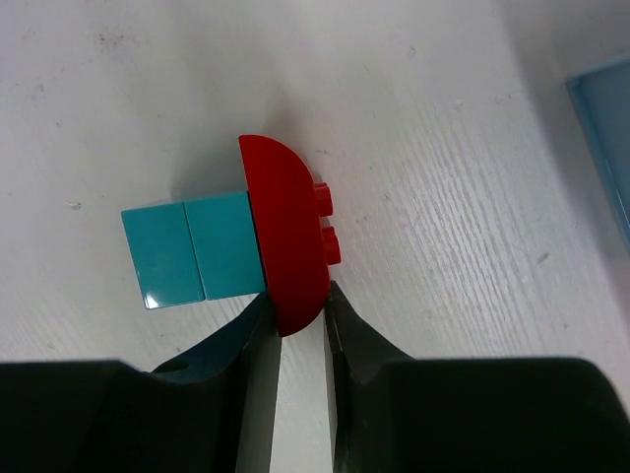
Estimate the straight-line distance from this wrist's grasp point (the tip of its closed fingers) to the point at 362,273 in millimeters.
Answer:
24

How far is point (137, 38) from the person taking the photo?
13.8cm

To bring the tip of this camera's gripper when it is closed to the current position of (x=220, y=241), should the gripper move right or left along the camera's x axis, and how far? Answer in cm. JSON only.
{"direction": "left", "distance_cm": 2.5}

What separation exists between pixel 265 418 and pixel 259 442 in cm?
1.0

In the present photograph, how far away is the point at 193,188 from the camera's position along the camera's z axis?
14.9 cm

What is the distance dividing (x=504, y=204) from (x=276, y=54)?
0.098 m

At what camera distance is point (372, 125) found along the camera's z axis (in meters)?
0.139

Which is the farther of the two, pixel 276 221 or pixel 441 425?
pixel 276 221

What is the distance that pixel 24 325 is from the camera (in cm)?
17.0

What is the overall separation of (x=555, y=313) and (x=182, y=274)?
14.0 cm

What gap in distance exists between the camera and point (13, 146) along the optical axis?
5.91 inches

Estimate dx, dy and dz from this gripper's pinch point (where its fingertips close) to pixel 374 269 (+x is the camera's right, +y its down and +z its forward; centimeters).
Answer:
(2.8, -0.7, 0.3)

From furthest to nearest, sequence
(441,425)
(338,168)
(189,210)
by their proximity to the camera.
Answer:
(338,168) > (189,210) > (441,425)

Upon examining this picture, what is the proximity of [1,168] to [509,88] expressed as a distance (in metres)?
0.194

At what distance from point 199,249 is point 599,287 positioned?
14.8cm

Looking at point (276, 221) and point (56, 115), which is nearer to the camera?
point (276, 221)

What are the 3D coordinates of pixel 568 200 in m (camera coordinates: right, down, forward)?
(0.091, -0.014, 0.140)

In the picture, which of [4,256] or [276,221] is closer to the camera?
[276,221]

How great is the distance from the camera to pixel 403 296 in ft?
0.503

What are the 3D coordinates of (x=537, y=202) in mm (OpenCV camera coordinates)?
(81, -13, 141)

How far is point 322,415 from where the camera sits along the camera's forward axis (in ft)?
0.555

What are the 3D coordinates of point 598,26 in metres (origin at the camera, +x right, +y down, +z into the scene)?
(0.092, -0.070, 0.126)

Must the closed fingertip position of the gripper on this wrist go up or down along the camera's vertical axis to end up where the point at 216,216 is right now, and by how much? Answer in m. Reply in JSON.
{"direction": "up", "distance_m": 0.026}

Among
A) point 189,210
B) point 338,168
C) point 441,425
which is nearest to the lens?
point 441,425

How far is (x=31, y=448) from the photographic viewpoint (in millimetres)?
30

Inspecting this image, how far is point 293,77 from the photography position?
0.449 ft
